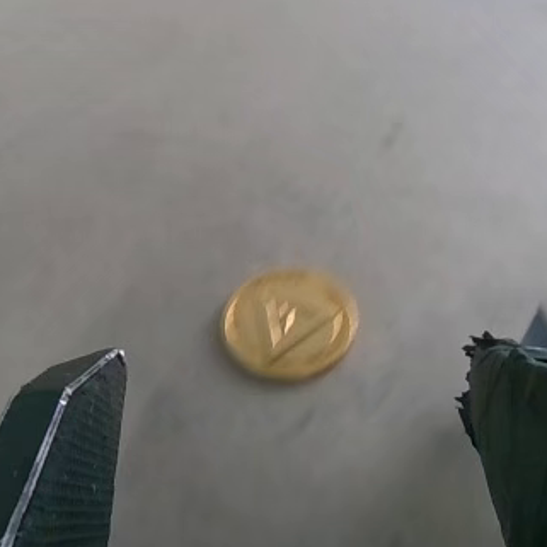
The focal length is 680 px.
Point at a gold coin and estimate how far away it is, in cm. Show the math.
Position in the image: (292, 321)
Edges: (222, 325), (356, 325)
Size in pixels = 356 − 222 = 134 px
Real size ≈ 2.4 cm
Depth = focal length × real size / size in pixels = 680 × 2.4 / 134 = 12.2 cm
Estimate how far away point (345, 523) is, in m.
0.096
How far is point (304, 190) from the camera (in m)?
0.138
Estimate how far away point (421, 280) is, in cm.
12.2
